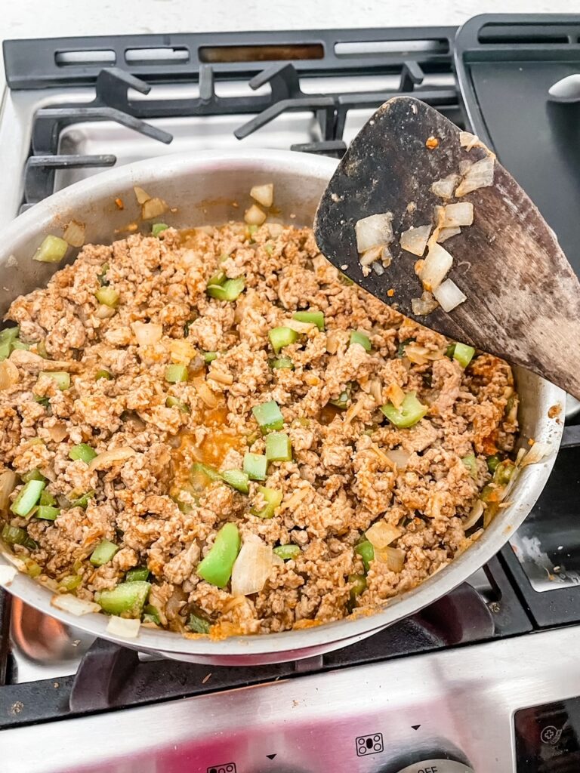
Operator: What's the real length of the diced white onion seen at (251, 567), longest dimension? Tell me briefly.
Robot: About 29 mm, I think.
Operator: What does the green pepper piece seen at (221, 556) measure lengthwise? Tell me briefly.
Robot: Around 30 mm, longest side.
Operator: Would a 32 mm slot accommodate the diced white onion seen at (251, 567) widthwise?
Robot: yep
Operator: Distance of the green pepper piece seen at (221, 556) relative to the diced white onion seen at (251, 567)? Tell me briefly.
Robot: Estimated: 15 mm.
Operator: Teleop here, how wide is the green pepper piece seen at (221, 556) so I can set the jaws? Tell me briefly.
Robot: Around 13 mm across.
